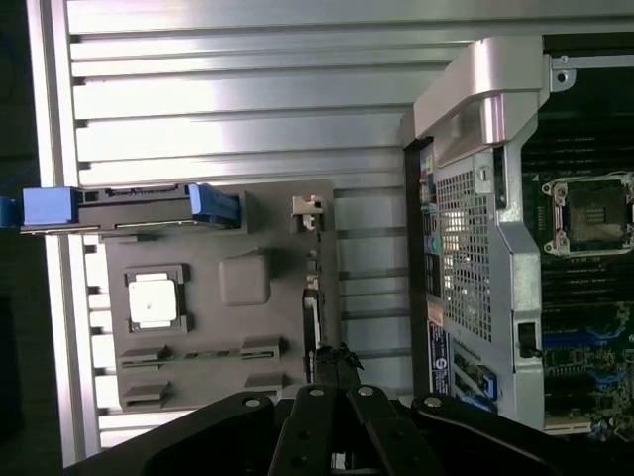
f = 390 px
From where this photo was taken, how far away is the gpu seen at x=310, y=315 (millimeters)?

It's about 301 mm away.

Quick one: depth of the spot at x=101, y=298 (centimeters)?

Approximately 37.3 cm.

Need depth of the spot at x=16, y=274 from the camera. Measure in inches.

49.5 in or so.

